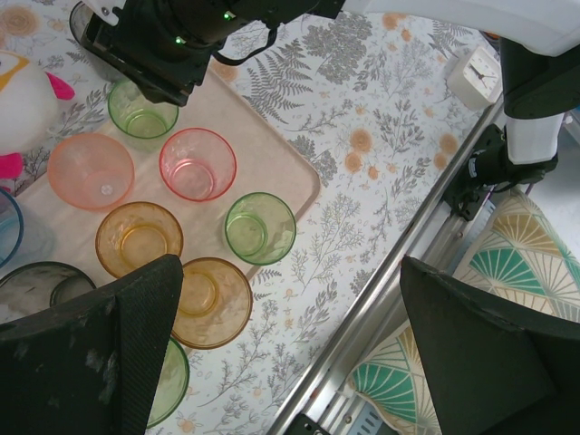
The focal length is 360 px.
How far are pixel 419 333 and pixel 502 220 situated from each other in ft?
1.622

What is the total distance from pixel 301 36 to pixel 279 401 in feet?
1.787

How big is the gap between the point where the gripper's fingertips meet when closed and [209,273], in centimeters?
27.2

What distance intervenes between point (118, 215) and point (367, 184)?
0.366 m

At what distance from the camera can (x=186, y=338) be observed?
323 mm

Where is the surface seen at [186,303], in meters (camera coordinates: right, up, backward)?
(-0.123, -0.104, -0.435)

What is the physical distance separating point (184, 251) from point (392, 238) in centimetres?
32.1

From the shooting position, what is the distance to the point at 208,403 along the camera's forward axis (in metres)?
0.445

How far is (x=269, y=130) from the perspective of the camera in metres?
0.518

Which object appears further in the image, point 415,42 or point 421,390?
point 415,42

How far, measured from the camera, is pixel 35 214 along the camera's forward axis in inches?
16.03

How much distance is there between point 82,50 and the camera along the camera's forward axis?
17.78 inches

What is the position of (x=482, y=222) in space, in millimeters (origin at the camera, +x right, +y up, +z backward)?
(351, -8, -632)

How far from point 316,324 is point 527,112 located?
0.357 m

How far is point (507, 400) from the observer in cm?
7.5

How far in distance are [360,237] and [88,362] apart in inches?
19.38

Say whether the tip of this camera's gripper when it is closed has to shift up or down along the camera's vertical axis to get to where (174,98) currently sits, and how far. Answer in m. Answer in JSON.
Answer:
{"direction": "up", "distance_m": 0.138}

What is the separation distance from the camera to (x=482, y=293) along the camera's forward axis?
0.328ft

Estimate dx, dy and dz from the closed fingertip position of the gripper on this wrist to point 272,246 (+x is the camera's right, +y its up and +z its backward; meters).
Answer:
(-0.019, -0.016, -0.292)

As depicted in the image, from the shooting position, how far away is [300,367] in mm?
490

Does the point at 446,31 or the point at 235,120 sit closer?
the point at 235,120

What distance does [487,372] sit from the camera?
3.24 inches

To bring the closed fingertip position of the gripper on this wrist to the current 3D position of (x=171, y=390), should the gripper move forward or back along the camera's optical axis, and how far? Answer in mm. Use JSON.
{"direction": "forward", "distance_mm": 161}

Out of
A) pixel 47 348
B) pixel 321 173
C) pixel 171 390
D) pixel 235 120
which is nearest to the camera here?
pixel 47 348

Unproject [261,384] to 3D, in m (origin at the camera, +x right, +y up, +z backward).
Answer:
(-0.033, -0.221, -0.469)

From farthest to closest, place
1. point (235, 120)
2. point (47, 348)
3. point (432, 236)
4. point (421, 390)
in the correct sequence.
point (432, 236)
point (235, 120)
point (421, 390)
point (47, 348)

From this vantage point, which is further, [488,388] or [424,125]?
[424,125]
